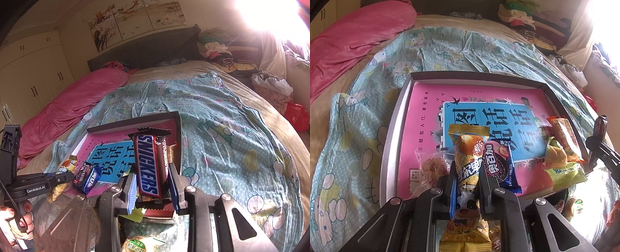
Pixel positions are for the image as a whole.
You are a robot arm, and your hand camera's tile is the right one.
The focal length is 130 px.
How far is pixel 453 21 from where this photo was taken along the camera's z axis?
2.738ft

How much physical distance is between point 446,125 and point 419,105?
0.058 m

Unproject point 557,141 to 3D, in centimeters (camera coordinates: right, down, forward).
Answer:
(15.6, 2.5, 18.3)

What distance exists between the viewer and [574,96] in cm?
32.4

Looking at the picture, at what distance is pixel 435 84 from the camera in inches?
9.53

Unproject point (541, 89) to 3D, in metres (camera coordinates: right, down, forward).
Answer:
(0.176, -0.087, 0.266)

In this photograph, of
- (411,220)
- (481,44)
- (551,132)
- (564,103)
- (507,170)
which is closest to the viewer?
(411,220)

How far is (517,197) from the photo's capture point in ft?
0.218

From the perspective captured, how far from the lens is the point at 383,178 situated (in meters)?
0.110

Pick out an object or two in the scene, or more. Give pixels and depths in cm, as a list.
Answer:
- shallow dark-rimmed box (471, 75): 24.3 cm
- blue Oreo pack (500, 166): 13.6 cm

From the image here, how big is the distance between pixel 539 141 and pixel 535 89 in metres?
0.140

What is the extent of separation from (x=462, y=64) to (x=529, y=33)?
1360mm

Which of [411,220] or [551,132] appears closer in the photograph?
[411,220]

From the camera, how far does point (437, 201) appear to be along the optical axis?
0.232 feet

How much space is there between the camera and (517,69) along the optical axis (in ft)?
1.212

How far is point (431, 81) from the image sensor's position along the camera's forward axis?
0.238 meters

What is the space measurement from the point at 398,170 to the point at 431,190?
88 mm

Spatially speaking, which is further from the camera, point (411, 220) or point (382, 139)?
point (382, 139)
